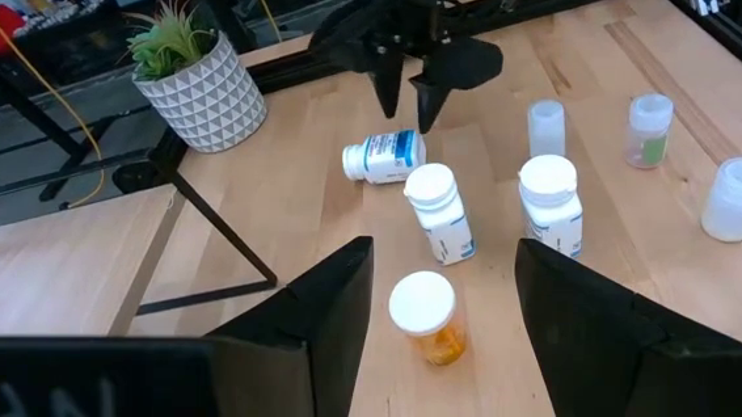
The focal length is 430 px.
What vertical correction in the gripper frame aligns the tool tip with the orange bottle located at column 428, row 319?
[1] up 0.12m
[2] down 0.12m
2
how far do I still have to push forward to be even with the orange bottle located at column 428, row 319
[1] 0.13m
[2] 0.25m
1
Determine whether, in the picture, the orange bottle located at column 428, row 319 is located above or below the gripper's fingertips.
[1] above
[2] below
2
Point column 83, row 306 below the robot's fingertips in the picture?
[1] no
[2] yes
2
